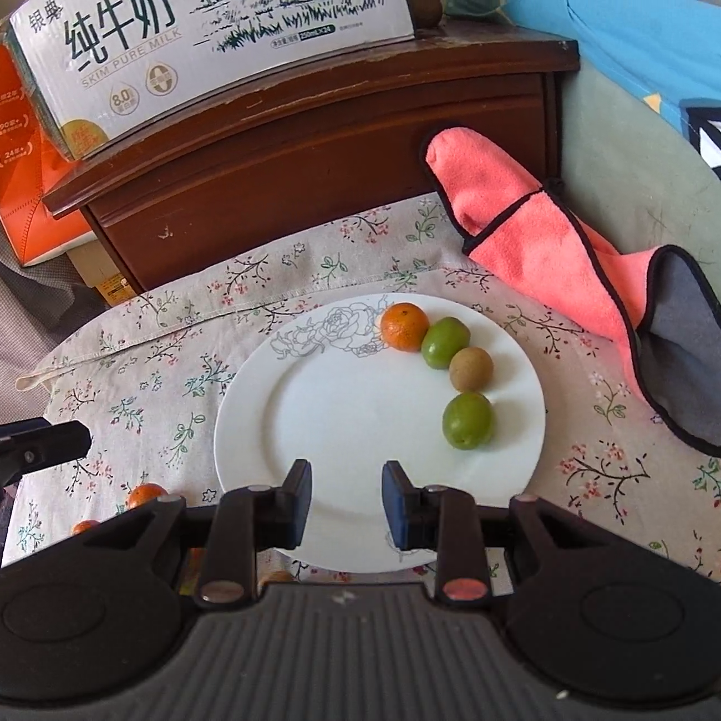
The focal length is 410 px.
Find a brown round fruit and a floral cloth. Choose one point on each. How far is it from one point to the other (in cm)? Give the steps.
Brown round fruit: pixel (473, 364), depth ≈ 23.4 cm
Floral cloth: pixel (146, 374), depth ≈ 35.1 cm
Offset across the image ≈ 25.7 cm
Depth offset = 35.1 - 23.4 = 11.7 cm
Straight-line distance = √(offset across the image² + depth offset²) = √(25.7² + 11.7²) = 28.2 cm
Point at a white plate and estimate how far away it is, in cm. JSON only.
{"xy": [321, 391], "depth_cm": 27.9}
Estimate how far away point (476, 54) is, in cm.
23.6
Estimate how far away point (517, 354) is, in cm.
24.9
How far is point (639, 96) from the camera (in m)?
0.178
